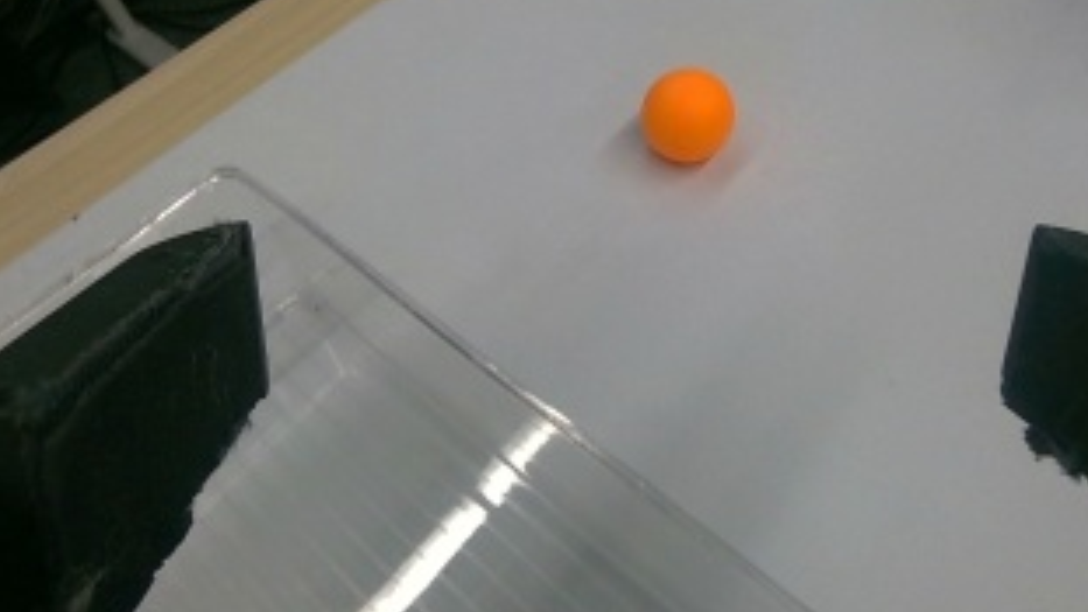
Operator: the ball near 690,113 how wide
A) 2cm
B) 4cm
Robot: B) 4cm
